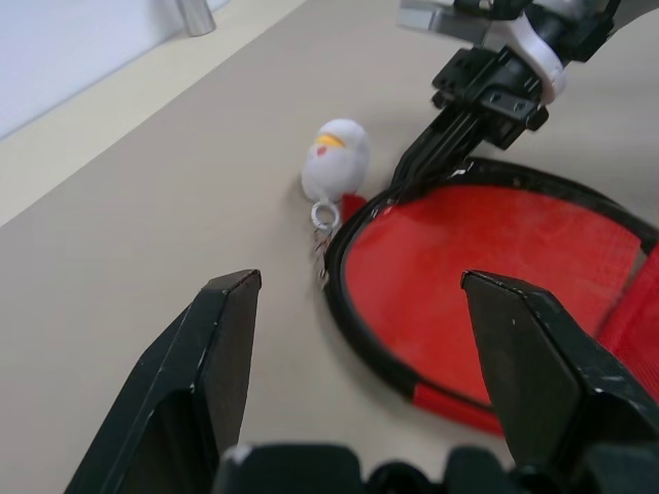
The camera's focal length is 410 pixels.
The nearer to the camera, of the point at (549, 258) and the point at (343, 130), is the point at (549, 258).
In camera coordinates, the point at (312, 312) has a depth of 247mm.
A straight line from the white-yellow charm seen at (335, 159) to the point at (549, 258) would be 152mm long.
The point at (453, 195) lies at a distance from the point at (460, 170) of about 20mm.
